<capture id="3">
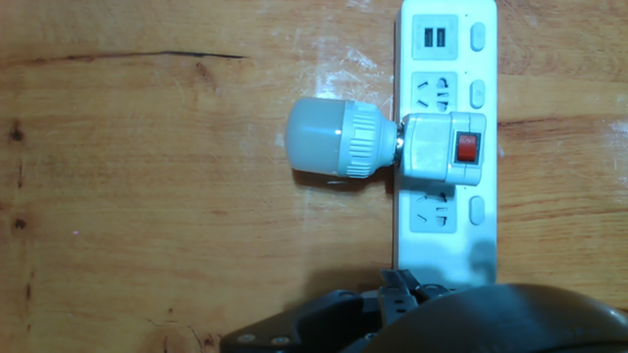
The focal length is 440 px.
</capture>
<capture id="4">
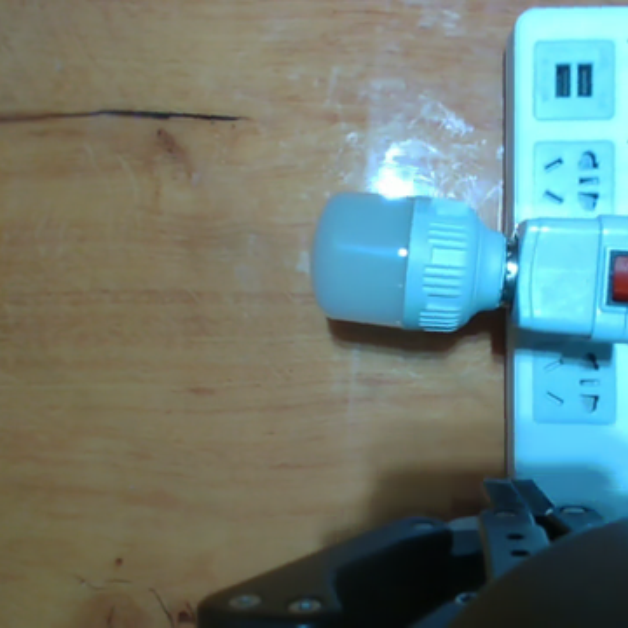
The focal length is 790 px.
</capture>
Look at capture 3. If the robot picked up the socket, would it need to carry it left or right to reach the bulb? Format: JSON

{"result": "left"}

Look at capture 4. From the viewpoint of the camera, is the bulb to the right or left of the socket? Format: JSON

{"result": "left"}

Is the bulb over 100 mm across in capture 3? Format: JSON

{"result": false}

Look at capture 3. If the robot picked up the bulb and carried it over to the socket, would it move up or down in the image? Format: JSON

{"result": "up"}

